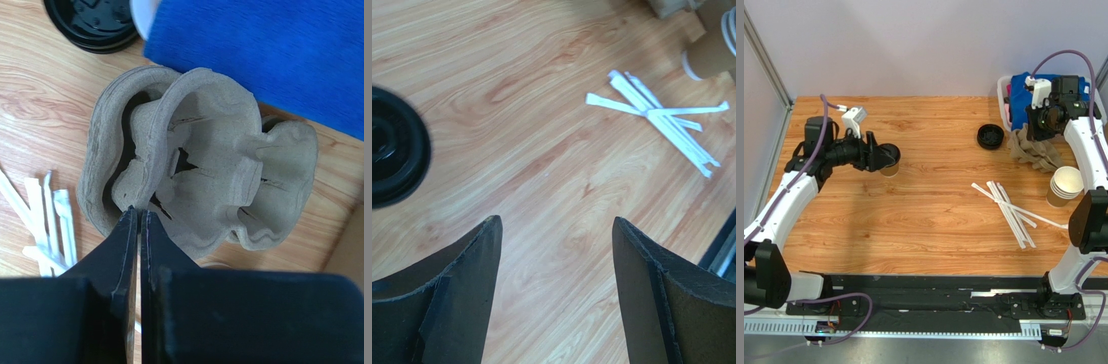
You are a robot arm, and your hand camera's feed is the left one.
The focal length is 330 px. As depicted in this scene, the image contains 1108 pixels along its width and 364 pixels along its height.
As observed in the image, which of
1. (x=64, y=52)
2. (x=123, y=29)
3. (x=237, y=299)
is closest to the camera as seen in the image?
(x=237, y=299)

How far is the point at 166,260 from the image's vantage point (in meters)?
0.089

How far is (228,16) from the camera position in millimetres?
178

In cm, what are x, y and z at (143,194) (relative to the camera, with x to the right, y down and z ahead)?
(-1.7, 0.6, 14.2)

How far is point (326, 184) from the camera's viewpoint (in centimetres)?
35.2

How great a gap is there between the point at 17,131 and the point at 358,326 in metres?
0.333

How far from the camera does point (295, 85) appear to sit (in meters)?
0.200

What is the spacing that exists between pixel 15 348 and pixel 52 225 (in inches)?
12.35

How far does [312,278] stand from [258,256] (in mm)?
339

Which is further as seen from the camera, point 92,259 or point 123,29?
point 123,29

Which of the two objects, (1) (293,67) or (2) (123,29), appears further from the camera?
(2) (123,29)

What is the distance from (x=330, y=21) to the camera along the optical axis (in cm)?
18.1

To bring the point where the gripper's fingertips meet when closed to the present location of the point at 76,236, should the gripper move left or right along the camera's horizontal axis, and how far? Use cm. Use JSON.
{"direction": "left", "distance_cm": 9.1}

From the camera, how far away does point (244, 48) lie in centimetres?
18.9

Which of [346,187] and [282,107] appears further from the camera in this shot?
[346,187]

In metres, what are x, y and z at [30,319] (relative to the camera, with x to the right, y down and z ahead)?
(-0.015, 0.013, 0.030)

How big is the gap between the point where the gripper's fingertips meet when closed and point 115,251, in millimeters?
54

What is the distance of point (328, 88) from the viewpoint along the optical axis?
19.9cm

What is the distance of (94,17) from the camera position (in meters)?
0.263

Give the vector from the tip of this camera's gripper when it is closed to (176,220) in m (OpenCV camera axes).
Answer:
(0.018, 0.004, 0.033)

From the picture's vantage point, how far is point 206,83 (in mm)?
152

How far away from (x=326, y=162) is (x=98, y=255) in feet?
1.016

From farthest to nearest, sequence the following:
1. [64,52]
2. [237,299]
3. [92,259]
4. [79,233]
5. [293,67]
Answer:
1. [79,233]
2. [64,52]
3. [293,67]
4. [92,259]
5. [237,299]

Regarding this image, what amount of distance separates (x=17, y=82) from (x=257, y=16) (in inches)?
9.08

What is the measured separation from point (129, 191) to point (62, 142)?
19.0 cm

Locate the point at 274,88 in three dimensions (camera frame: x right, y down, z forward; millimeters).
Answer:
(54, -56, 202)

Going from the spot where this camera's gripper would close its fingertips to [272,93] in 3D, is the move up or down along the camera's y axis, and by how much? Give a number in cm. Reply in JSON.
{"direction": "up", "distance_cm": 7.0}
